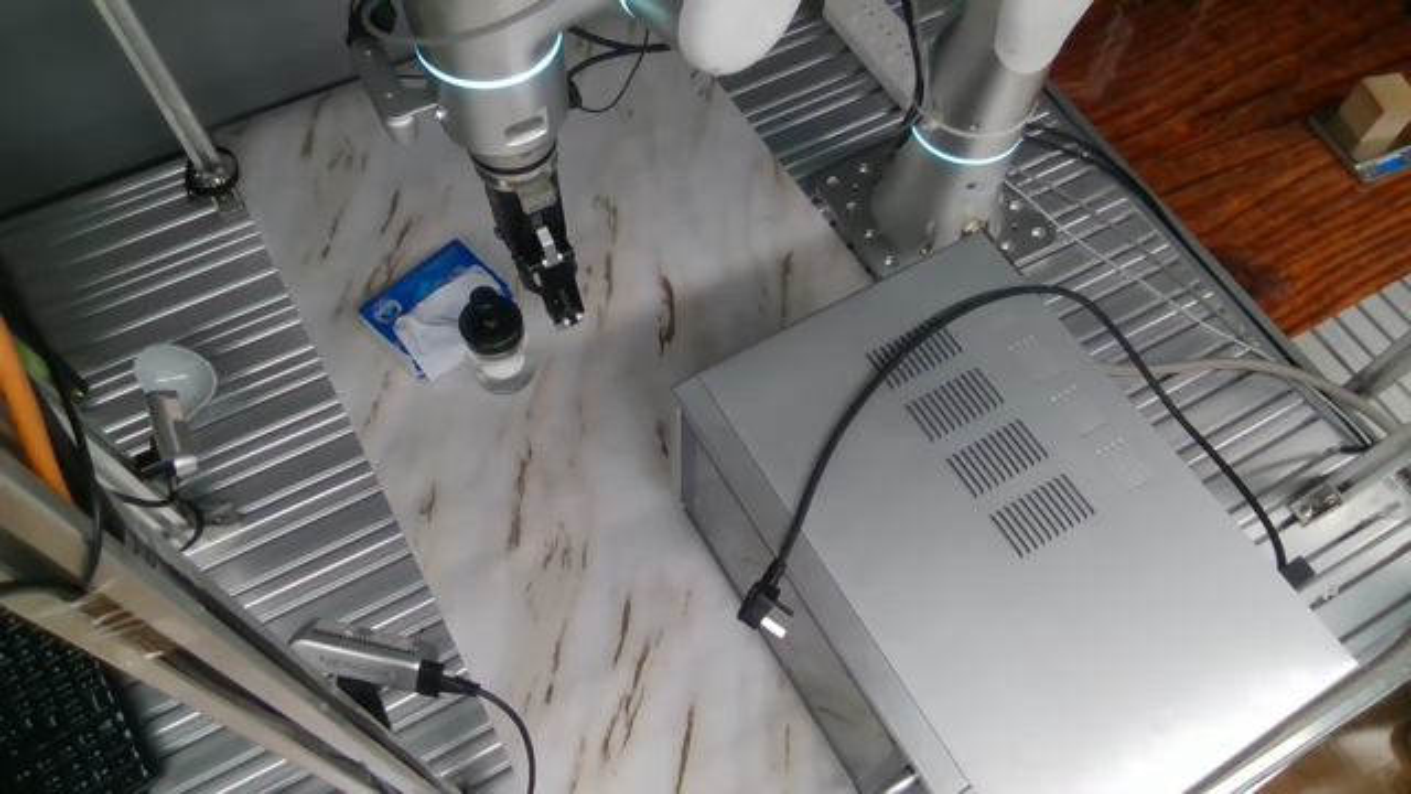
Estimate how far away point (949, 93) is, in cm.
101.6
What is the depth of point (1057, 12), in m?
0.902
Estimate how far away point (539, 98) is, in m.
0.710
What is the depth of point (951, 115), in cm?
103.4
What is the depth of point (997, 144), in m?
1.059
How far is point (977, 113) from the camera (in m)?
1.017
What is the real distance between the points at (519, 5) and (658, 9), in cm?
8.7
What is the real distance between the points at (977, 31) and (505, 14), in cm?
49.9
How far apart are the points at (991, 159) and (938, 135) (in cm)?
6.5
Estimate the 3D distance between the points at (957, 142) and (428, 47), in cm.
59.4
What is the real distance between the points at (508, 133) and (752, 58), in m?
0.185
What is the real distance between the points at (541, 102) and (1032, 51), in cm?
49.1
